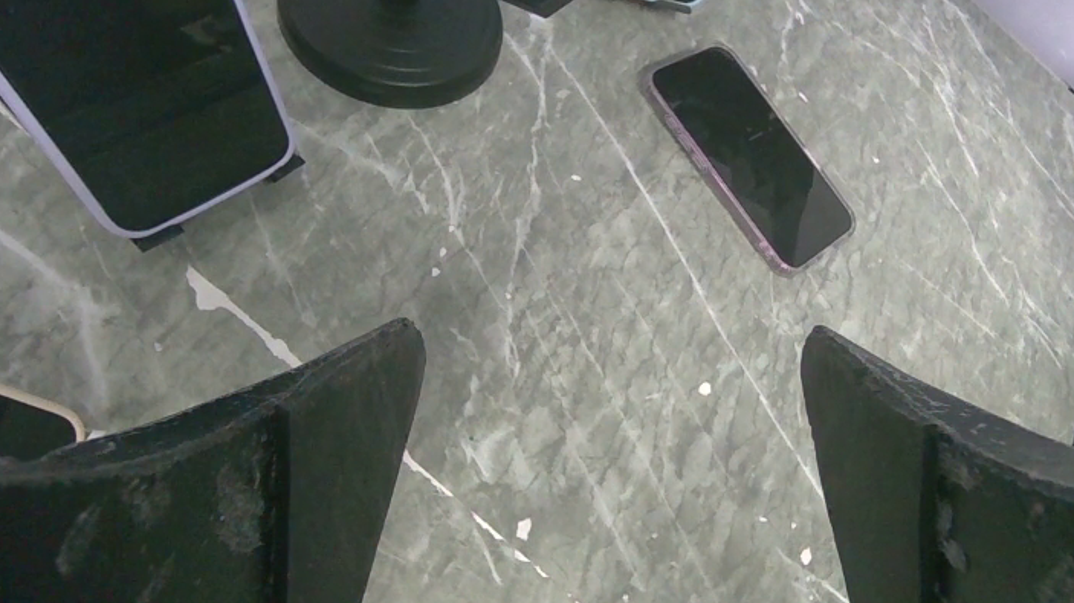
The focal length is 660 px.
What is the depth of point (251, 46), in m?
0.24
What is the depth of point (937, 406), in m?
0.10
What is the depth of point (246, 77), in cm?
24.7
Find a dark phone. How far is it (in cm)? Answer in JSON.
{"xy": [750, 156], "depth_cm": 40.0}
